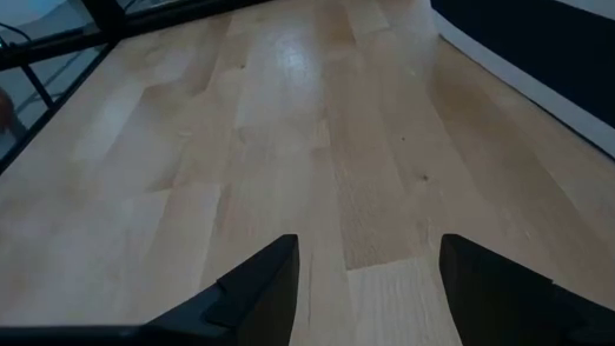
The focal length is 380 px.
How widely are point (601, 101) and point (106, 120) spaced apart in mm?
456

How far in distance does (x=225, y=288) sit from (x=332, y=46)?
413mm

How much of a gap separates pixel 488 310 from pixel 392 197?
0.544ft

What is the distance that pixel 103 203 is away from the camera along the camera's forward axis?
31.8 cm

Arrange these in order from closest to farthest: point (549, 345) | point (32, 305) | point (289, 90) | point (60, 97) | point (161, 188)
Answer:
1. point (549, 345)
2. point (32, 305)
3. point (161, 188)
4. point (289, 90)
5. point (60, 97)

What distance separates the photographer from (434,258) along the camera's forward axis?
199 mm

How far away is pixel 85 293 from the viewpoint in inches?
9.62

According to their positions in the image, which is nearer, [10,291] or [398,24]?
[10,291]

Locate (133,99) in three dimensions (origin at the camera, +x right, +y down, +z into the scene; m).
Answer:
(-0.205, -0.087, 0.468)

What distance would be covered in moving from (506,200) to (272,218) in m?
0.144

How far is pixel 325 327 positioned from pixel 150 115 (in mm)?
325

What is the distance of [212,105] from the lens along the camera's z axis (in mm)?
405

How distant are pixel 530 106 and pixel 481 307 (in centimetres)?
24.5

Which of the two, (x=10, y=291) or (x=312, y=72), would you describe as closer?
(x=10, y=291)

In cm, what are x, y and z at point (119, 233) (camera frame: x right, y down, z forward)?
(-13.5, 4.4, 28.2)

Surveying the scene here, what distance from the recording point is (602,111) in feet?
0.677

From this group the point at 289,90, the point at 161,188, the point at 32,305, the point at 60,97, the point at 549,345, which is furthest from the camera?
the point at 60,97

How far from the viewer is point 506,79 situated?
299 millimetres

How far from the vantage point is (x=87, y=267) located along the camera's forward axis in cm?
26.3

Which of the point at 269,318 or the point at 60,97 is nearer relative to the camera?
the point at 269,318

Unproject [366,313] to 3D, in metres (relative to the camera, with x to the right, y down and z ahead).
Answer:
(0.030, 0.070, 0.185)

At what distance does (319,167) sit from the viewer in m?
0.282

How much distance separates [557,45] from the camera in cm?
21.8
